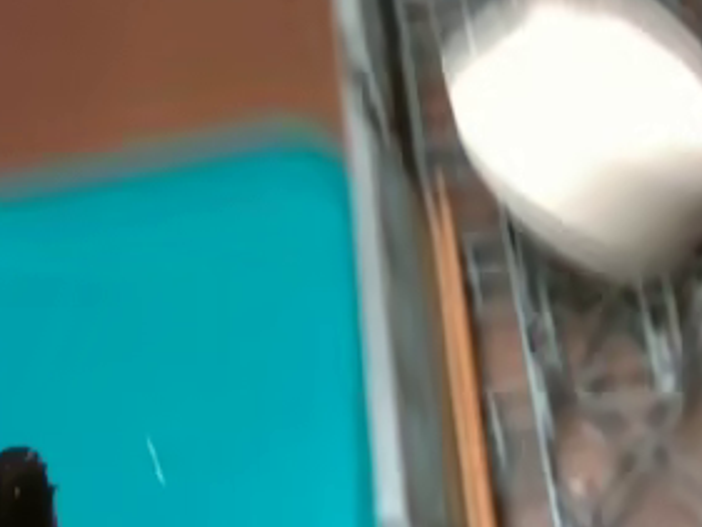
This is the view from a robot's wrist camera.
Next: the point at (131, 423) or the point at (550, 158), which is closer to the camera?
The point at (550, 158).
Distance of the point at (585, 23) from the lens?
34.0 centimeters.
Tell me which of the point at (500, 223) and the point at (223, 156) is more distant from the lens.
The point at (223, 156).
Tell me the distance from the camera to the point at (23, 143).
55.2 centimeters.
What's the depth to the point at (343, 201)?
44.6 centimeters.
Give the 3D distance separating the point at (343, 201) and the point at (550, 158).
17.6 centimeters.
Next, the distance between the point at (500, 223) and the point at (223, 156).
18.3 centimeters.
